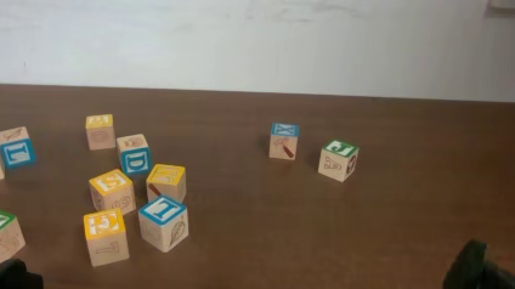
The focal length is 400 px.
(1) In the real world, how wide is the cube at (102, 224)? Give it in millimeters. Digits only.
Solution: 30
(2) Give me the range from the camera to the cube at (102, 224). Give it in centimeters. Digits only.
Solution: 31
